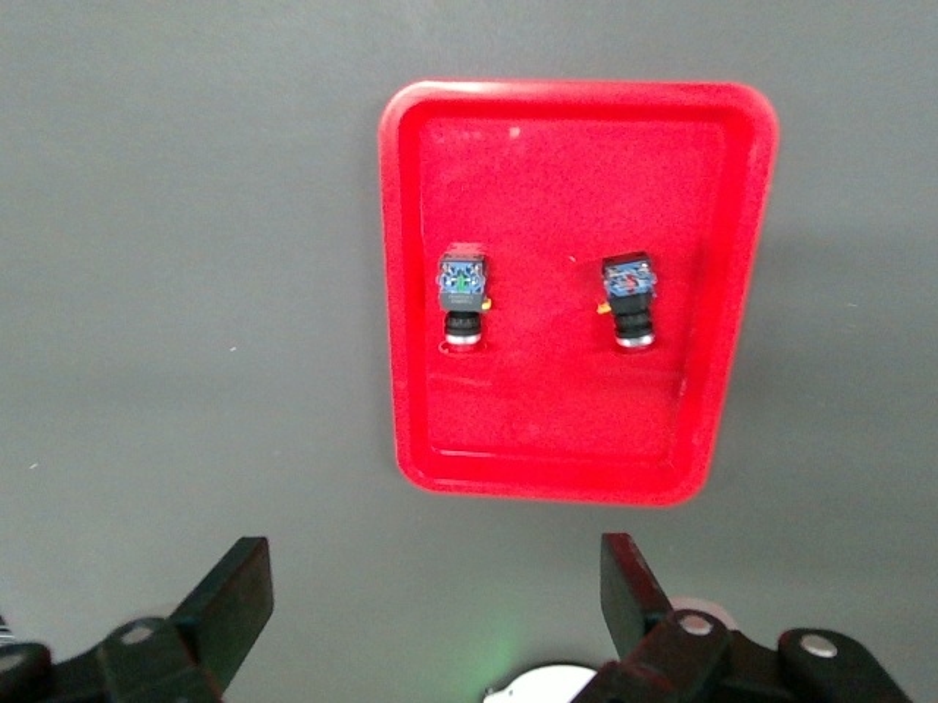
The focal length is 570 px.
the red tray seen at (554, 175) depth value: 41.6cm.
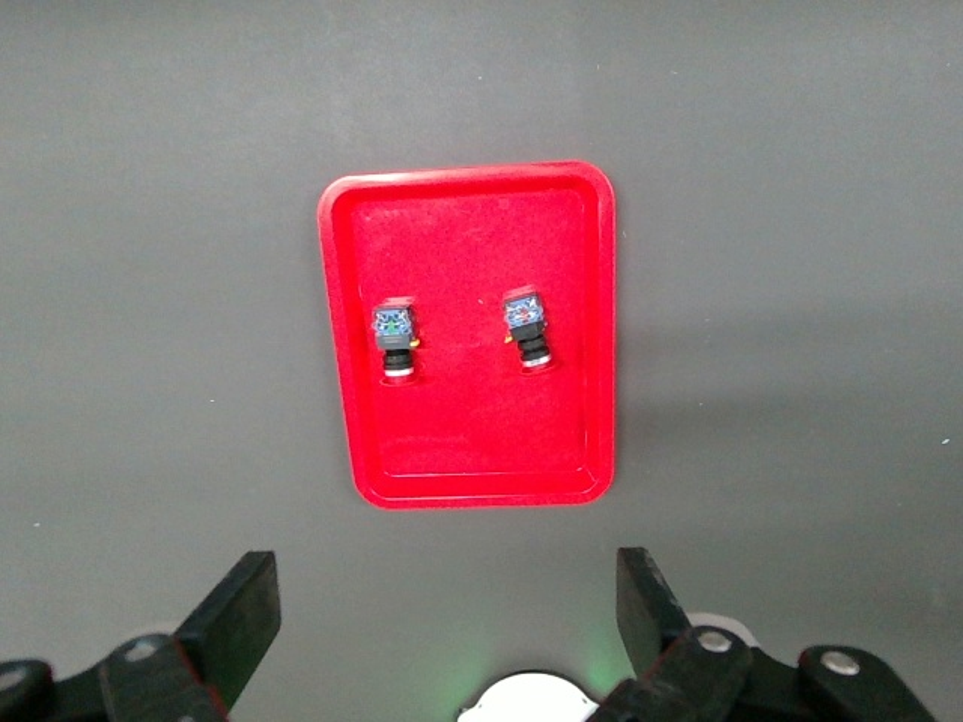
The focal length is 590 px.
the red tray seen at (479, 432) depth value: 60.3cm.
